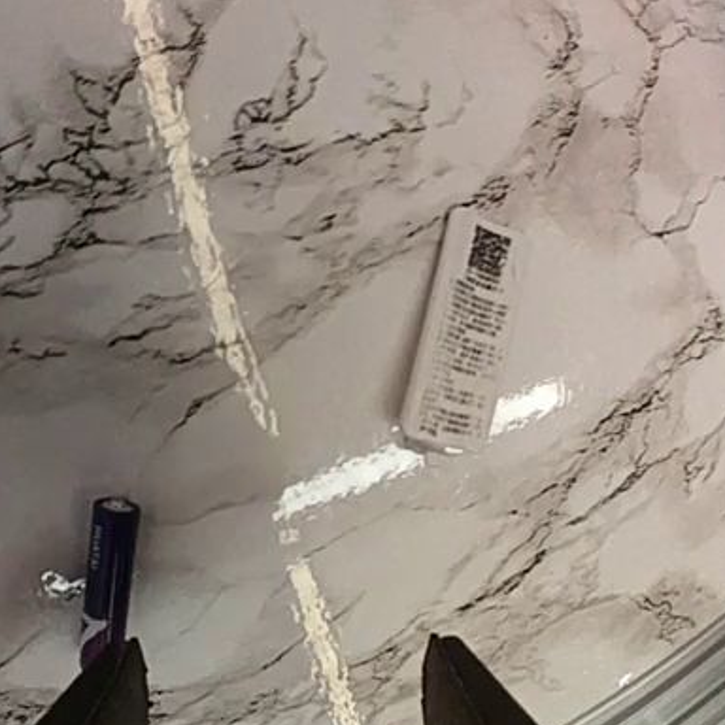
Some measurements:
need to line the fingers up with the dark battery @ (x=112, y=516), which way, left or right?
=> left
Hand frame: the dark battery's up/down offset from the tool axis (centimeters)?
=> up: 0.1 centimetres
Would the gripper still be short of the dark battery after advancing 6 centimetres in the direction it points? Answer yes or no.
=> no
